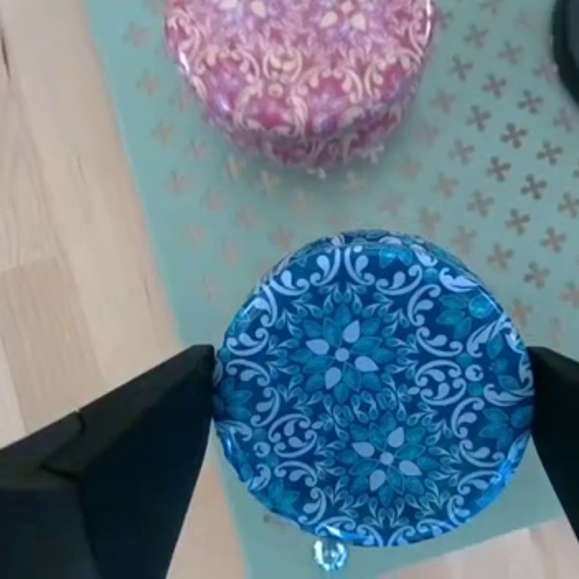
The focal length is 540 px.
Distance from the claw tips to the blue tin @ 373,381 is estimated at 12 millimeters.
